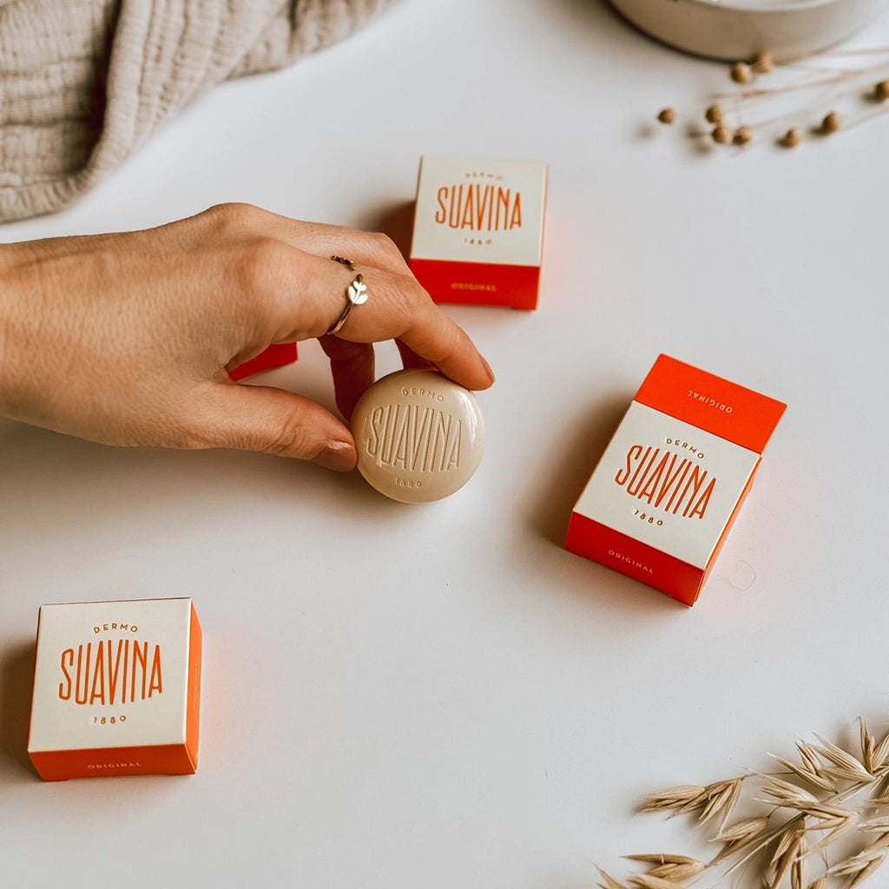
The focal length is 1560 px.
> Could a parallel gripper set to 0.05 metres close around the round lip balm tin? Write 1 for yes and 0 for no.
1
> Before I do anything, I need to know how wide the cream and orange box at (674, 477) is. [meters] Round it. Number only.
0.04
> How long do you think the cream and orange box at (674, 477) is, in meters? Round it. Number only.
0.06
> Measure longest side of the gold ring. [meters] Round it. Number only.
0.02
